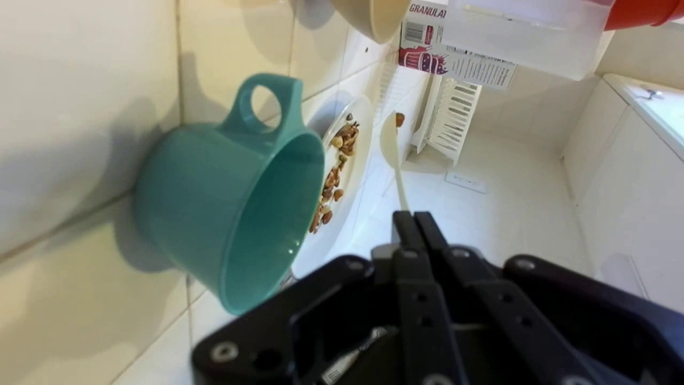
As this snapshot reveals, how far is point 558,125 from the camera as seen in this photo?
1414mm

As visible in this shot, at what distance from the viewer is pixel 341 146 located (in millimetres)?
432

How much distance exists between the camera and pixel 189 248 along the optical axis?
165mm

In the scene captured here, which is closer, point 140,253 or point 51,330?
point 51,330

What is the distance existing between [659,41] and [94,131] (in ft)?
5.145

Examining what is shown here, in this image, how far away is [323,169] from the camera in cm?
22.7

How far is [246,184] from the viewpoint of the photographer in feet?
0.513

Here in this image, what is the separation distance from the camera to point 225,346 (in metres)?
0.087

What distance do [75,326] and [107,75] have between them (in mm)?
114

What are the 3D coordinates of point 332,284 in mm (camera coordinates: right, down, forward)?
(-3, 26, 110)

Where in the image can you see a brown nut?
[399, 119]

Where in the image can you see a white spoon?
(388,143)

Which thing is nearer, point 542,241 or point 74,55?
point 74,55

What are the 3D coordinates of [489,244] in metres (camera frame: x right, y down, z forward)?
(0.327, 0.116, 0.876)

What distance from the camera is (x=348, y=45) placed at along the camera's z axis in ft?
1.253

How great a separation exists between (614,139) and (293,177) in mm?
1065

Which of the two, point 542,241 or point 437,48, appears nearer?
point 437,48

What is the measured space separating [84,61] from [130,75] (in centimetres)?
2.1

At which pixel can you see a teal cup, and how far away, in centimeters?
[198, 187], 16.4 centimeters

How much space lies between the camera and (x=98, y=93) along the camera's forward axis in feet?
0.486
